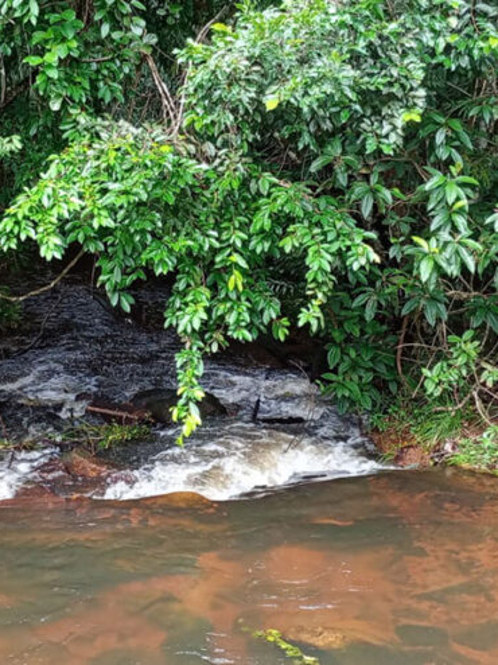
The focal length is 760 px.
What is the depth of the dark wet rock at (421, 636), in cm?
313.5
